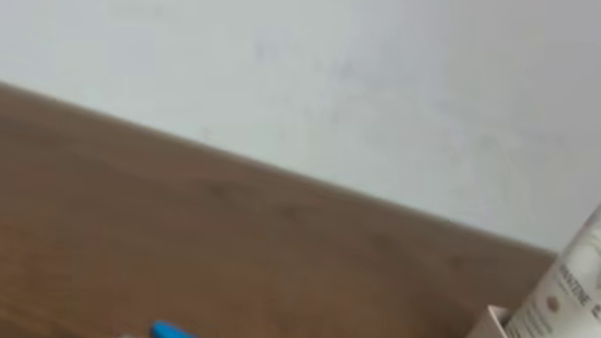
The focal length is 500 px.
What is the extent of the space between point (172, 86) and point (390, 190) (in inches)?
12.04

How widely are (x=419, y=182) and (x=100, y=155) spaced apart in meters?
0.392

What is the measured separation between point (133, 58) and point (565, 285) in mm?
493

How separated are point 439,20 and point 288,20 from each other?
0.540 feet

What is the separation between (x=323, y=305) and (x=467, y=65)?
0.328m

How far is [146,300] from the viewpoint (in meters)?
0.364

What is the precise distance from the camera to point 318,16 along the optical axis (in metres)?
0.564

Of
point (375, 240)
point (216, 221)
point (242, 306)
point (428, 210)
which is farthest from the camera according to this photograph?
point (428, 210)

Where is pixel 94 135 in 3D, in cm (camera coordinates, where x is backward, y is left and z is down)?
(-55.7, 23.8, -3.9)

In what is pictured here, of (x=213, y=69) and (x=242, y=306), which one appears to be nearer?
(x=242, y=306)

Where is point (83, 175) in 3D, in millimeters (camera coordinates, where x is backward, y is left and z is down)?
(-480, 217, 6)

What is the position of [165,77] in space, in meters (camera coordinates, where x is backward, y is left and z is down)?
(-0.593, 0.162, -0.110)

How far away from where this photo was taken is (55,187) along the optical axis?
0.447 meters

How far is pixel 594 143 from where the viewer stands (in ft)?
2.063

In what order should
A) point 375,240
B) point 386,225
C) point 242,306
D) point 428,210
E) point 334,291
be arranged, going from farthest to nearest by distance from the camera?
point 428,210, point 386,225, point 375,240, point 334,291, point 242,306

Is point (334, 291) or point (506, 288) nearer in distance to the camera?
point (334, 291)

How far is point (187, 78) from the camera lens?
59.3 cm

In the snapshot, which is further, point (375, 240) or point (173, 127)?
point (173, 127)

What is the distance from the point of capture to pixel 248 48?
0.578 metres

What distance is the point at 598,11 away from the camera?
566mm

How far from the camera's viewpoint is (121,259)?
1.294ft

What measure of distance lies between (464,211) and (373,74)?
0.225 metres

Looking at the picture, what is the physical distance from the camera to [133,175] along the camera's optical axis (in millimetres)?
511
